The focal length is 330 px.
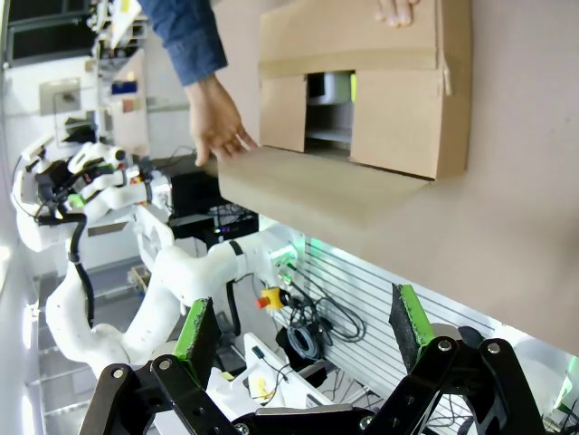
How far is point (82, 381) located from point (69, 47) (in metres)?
4.747

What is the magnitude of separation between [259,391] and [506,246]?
1.065 m

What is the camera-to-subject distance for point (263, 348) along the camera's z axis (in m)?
1.115

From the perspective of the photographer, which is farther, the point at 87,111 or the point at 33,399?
the point at 87,111

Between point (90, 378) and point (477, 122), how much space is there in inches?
173.55

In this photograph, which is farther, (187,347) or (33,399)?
(33,399)

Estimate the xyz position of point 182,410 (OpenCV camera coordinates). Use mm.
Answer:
(-31, 54, 82)

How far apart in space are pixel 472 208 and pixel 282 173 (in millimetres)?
440

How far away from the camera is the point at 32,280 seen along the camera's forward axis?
3883mm

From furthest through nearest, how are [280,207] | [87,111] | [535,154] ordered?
[87,111] > [280,207] > [535,154]

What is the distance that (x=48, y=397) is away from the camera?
266.9cm

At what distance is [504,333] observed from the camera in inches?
20.50

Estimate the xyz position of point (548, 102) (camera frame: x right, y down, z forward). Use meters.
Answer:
(0.311, -0.147, 0.289)

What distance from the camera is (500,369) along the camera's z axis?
85mm

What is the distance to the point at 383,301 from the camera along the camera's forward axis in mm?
778

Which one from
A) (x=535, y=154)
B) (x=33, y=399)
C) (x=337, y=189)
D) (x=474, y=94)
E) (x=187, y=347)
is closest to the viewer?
(x=187, y=347)

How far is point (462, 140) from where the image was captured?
378mm

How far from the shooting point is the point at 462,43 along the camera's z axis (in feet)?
1.064

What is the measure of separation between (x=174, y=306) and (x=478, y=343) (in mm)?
749

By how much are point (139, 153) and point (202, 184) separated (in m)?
0.434

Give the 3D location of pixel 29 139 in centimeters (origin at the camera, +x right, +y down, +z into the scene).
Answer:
(-381.6, -127.1, 365.6)

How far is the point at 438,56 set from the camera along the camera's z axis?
0.300 meters

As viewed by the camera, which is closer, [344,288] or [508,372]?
[508,372]
